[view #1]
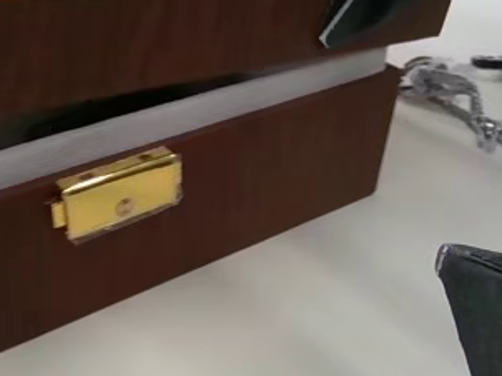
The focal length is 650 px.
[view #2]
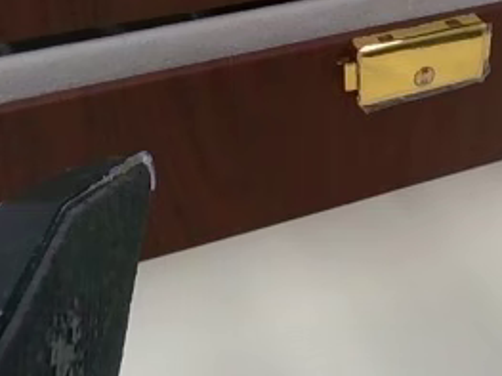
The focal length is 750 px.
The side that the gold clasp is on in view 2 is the right.
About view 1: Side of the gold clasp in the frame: left.
